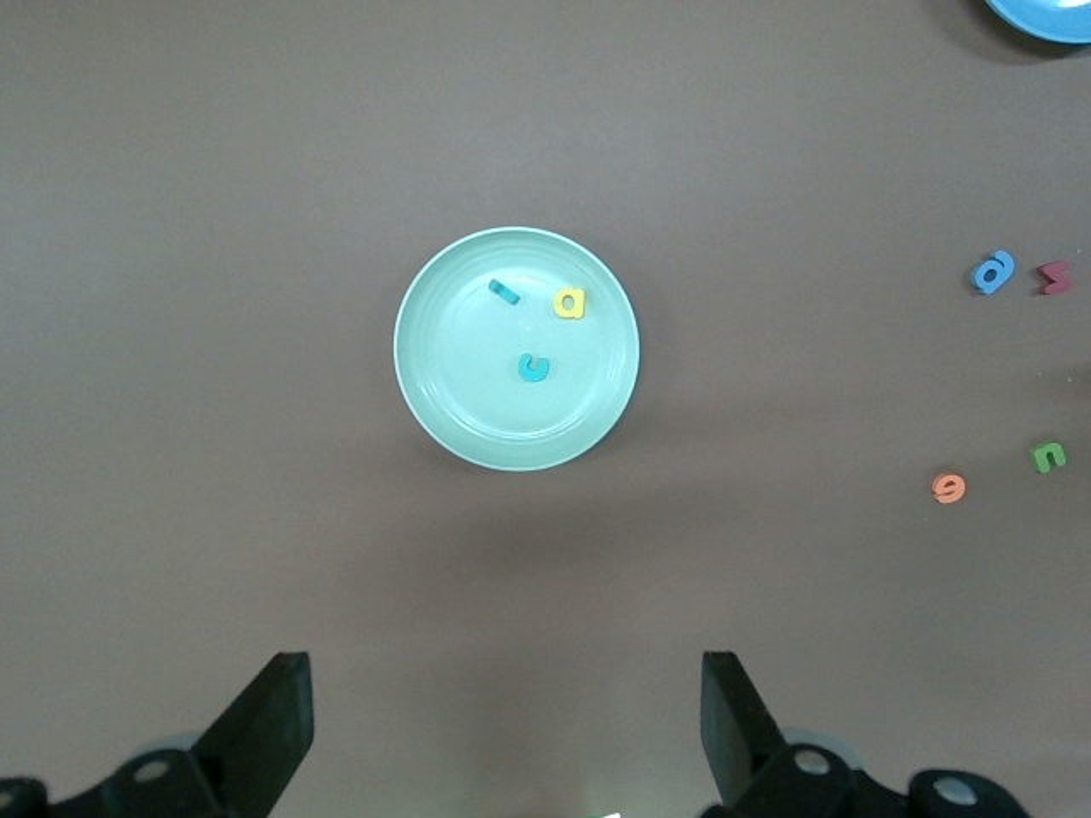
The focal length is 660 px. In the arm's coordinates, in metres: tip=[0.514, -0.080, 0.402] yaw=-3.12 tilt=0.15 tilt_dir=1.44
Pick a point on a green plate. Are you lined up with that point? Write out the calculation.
Green plate: pixel (474, 314)
Spot straight below the gripper: (549, 377)
Gap right in the image ≈ -0.060 m
Gap up in the image ≈ 0.054 m
Image right, in the arm's axes = (cos(yaw), sin(yaw)) = (cos(-3.12), sin(-3.12)) = (-1.000, -0.022)
Image up, in the arm's axes = (-sin(yaw), cos(yaw)) = (0.022, -1.000)
Move = gap right * image right + gap up * image up = -0.060 * (-1.000, -0.022) + 0.054 * (0.022, -1.000) = (0.061, -0.053) m
New position = tip + move = (0.514, -0.080) + (0.061, -0.053) = (0.575, -0.133) m
Length of the move = sqrt(0.061^2 + (-0.053)^2) = 0.081 m
Lined up (within 0.02 m)? 0.081 >= 0.02, so no
